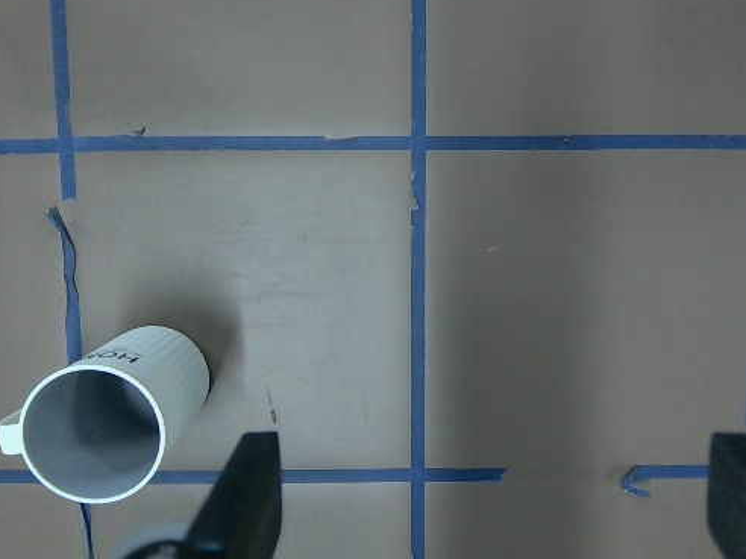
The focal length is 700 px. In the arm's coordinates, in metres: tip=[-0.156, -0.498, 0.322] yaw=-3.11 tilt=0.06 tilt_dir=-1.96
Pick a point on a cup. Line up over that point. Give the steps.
Cup: pixel (91, 430)
Where the gripper would land: (444, 254)
Error right in the image ≈ -0.229 m
Error up in the image ≈ -0.103 m
Image right, in the arm's axes = (cos(yaw), sin(yaw)) = (cos(-3.11), sin(-3.11)) = (-1.000, -0.032)
Image up, in the arm's axes = (-sin(yaw), cos(yaw)) = (0.032, -1.000)
Move = error right × image right + error up × image up = -0.229 × (-1.000, -0.032) + (-0.103) × (0.032, -1.000) = (0.226, 0.110) m
Goal = tip + move = (-0.156, -0.498) + (0.226, 0.110) = (0.070, -0.388) m
Length of the move = √(0.226² + 0.110²) = 0.251 m
Lined up before the move (within 0.02 m)? 0.251 ≥ 0.02, so no
